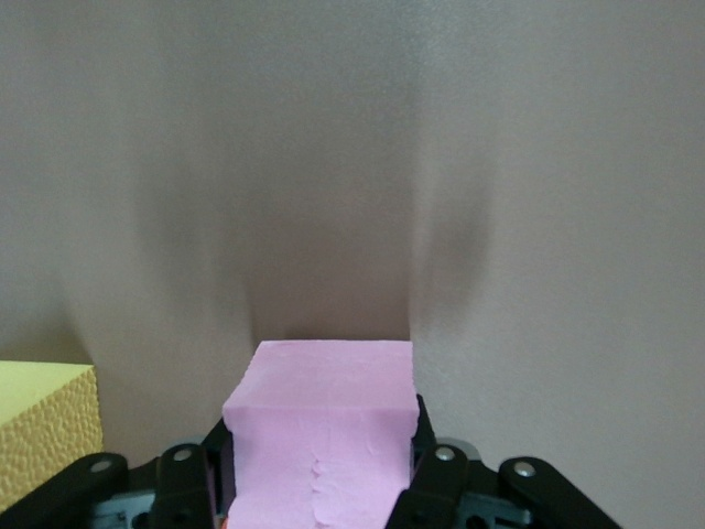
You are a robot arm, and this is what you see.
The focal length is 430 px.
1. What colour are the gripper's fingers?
Black
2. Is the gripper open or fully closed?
Partly open
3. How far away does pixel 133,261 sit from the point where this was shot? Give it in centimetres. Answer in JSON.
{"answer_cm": 18.2}
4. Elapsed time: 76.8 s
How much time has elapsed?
The elapsed time is 76.8 s.
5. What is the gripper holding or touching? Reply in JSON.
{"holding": "pink block"}
